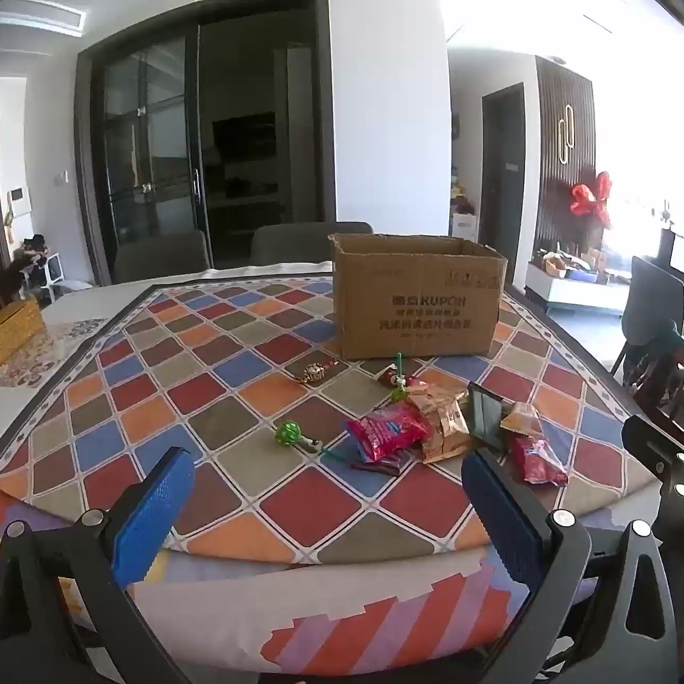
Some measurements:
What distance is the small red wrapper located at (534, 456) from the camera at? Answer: 26.0 centimeters
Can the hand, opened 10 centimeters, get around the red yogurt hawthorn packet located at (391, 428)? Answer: Yep
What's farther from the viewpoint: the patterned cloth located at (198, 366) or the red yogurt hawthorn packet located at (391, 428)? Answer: The patterned cloth
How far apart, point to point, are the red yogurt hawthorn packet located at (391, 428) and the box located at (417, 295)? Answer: 19.0 centimeters
